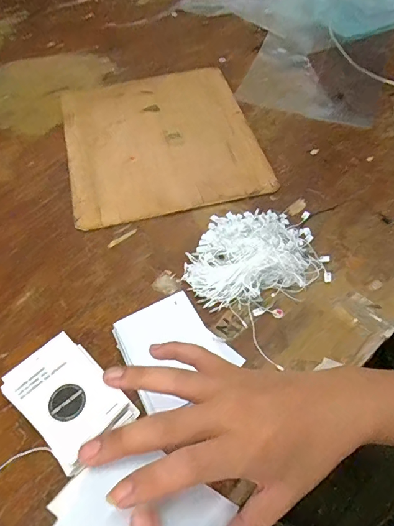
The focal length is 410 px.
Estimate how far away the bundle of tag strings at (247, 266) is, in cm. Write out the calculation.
Edges: (183, 273), (328, 258)
Actual size: about 15.3 cm
Size in the image = sqrt((328 - 183)^2 + (273 - 258)^2) = 146 px
Distance = focal length * actual size / size in the image = 410 * 15.3 / 146 = 43.0 cm
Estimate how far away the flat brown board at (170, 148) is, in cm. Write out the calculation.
Edges: (72, 208), (274, 171)
Actual size: about 28.4 cm
Size in the image = sqrt((274 - 72)^2 + (208 - 171)^2) = 205 px
Distance = focal length * actual size / size in the image = 410 * 28.4 / 205 = 56.8 cm
